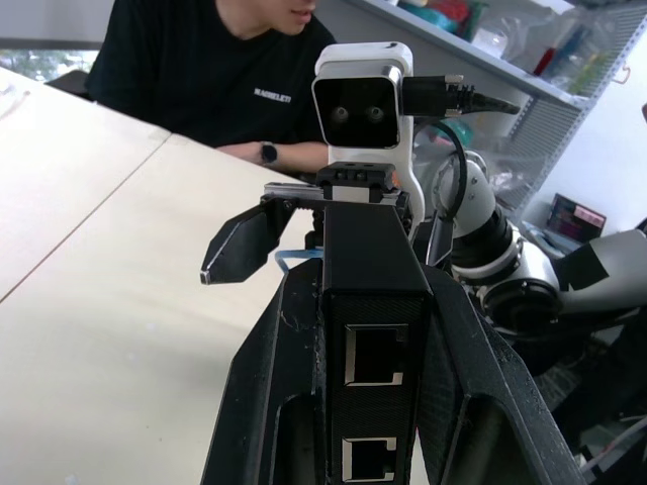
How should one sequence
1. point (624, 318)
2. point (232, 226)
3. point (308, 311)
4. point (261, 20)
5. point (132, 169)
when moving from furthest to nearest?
1. point (261, 20)
2. point (132, 169)
3. point (624, 318)
4. point (232, 226)
5. point (308, 311)

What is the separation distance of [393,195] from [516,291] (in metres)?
0.179

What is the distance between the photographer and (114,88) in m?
0.786

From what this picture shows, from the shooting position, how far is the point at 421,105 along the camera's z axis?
0.182 m

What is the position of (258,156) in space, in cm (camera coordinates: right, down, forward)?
(-14.3, -19.4, 86.9)

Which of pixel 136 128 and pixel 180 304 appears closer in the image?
pixel 180 304

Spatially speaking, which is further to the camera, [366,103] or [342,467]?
[366,103]

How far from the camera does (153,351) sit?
0.305 metres

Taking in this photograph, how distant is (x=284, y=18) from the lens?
30.52 inches

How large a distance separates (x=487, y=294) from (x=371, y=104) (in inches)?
8.44

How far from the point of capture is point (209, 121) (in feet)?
2.795

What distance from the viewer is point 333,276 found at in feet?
0.235

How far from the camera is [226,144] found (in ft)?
2.865

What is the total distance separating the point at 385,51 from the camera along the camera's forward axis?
0.182m

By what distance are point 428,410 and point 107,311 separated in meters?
0.318

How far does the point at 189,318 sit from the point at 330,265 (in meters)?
0.303

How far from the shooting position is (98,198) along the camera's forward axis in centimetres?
44.8

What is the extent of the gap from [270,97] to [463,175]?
0.694m

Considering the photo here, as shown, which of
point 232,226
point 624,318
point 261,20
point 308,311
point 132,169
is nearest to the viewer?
point 308,311

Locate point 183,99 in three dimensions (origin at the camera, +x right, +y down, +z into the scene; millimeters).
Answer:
(-293, -304, 827)

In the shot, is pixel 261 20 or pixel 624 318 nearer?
pixel 624 318

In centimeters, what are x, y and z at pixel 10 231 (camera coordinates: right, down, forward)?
(-27.9, -1.2, 35.1)

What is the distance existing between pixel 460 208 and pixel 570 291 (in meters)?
0.135
